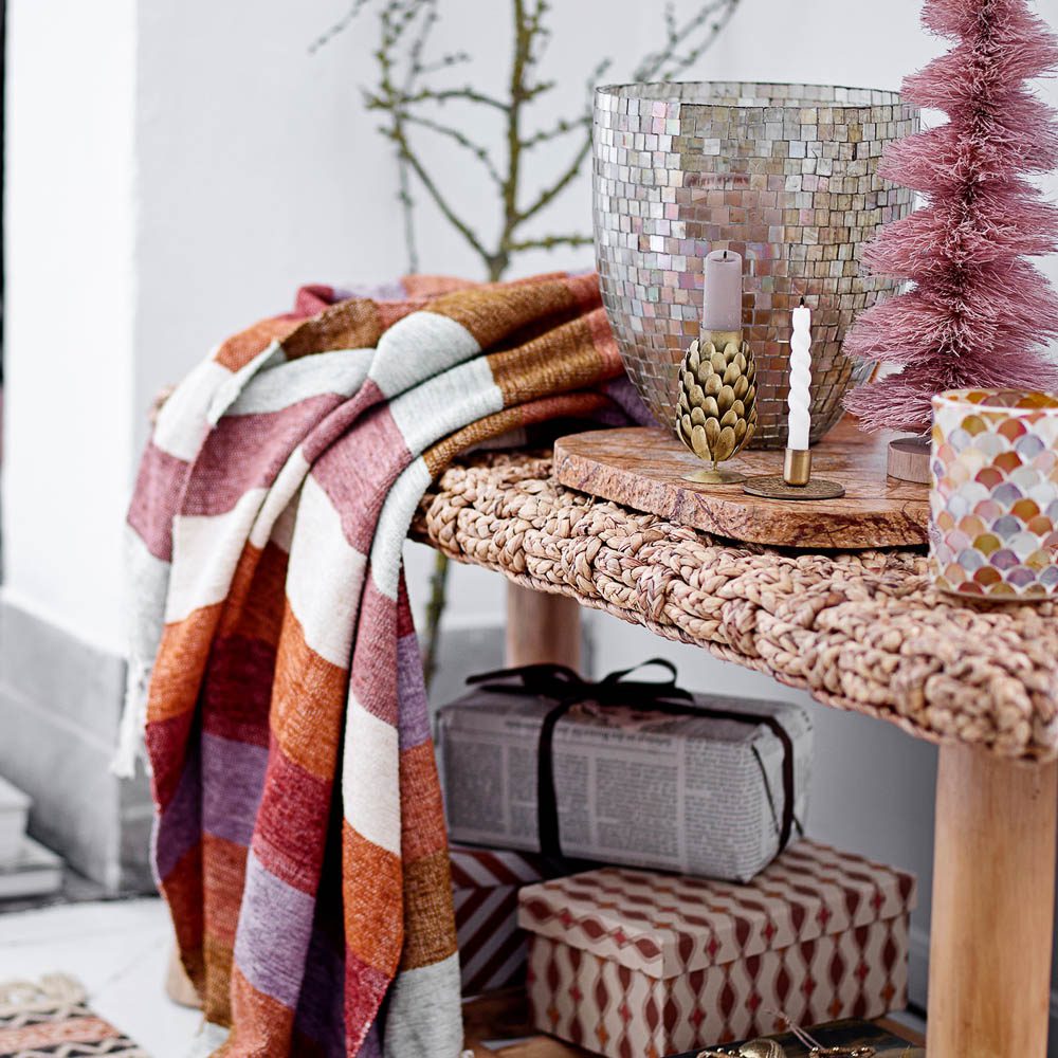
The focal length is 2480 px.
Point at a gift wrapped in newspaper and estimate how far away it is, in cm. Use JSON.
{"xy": [624, 770], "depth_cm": 216.2}
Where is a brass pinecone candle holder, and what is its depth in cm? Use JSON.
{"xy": [716, 402], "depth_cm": 178.8}
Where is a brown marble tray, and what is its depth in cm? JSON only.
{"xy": [745, 514], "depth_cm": 170.4}
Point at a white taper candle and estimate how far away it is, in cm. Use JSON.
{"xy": [800, 380], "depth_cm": 175.3}
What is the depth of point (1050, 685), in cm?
145.2
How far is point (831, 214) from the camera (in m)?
1.869
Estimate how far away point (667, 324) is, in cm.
192.6
